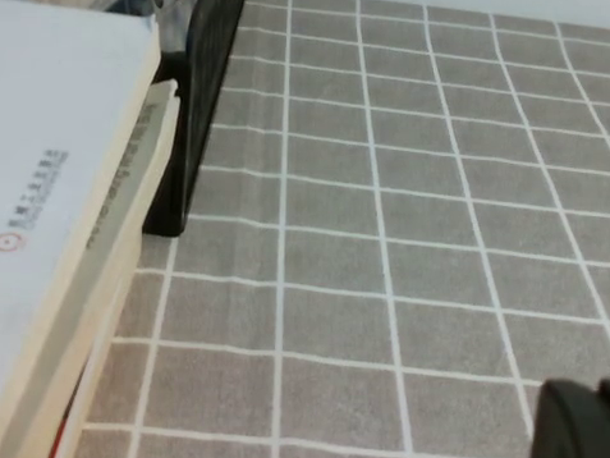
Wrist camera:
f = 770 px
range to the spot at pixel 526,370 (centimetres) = 32.0
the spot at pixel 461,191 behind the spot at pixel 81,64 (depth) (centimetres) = 16.2
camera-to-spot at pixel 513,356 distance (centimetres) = 32.4
